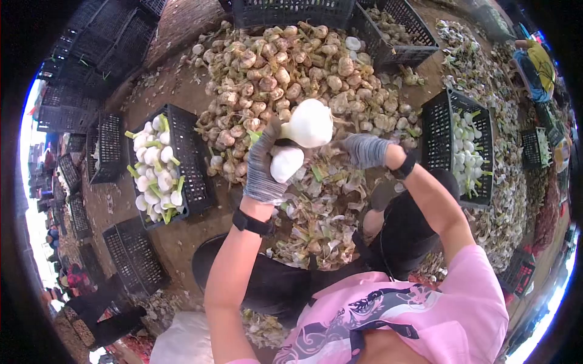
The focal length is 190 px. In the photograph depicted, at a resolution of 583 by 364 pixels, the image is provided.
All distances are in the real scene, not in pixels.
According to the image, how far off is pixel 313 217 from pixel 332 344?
0.553 m

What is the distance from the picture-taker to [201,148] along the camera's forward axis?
2.382 feet

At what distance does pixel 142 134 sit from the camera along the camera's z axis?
0.538m

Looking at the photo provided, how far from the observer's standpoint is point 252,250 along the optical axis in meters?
0.284

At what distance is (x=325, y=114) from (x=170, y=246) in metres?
1.046

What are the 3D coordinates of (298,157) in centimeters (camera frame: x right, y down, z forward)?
(-0.2, -4.1, 26.6)

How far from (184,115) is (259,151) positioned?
2.071 ft

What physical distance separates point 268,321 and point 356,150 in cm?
84.3

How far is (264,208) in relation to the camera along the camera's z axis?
0.290 m

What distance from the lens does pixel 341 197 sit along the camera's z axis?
2.436 ft

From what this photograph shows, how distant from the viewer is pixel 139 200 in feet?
1.811

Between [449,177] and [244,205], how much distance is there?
2.150 ft

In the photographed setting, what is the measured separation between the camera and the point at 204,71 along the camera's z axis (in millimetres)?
733

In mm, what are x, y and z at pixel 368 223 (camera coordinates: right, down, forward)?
(262, 140, 669)

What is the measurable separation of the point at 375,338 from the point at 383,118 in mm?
678

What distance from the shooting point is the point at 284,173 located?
26.4 cm

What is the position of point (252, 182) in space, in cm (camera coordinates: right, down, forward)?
(-6.9, -0.6, 26.9)

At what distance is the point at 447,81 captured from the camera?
0.638 metres
